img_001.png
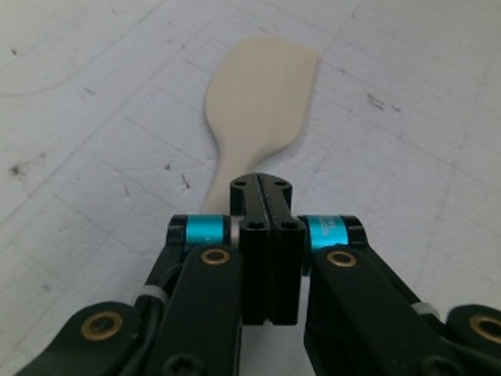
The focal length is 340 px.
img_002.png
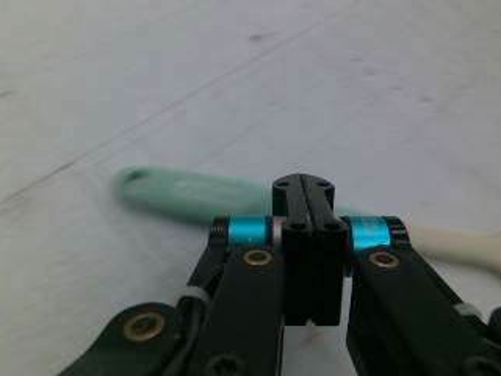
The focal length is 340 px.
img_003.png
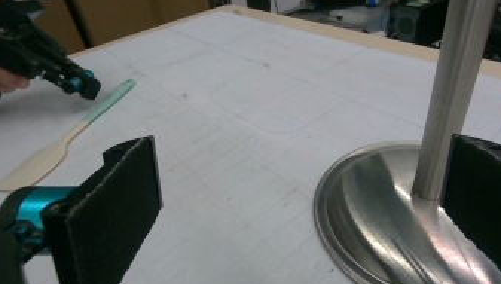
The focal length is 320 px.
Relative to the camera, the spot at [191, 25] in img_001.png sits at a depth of 0.159 meters.
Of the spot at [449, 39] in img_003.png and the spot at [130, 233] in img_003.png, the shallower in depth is the spot at [130, 233] in img_003.png.
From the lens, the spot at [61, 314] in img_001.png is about 0.096 meters away.
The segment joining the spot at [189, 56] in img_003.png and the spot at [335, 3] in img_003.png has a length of 2.534 meters.
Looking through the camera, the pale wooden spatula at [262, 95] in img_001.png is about 0.146 meters away.
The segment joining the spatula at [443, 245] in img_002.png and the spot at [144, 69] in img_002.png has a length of 0.146 meters.
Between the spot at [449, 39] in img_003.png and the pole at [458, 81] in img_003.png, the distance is 0.021 meters.
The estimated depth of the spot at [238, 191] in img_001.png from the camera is 0.093 meters.
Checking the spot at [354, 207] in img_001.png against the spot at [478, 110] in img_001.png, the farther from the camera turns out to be the spot at [478, 110] in img_001.png.
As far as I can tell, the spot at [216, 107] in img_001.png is 0.139 meters from the camera.
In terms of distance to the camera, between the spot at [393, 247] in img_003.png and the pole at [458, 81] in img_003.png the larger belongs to the spot at [393, 247] in img_003.png.
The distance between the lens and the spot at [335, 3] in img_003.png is 2.678 meters.
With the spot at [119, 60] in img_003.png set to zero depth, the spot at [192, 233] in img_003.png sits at -0.312 meters.
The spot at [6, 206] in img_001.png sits 0.107 meters from the camera.
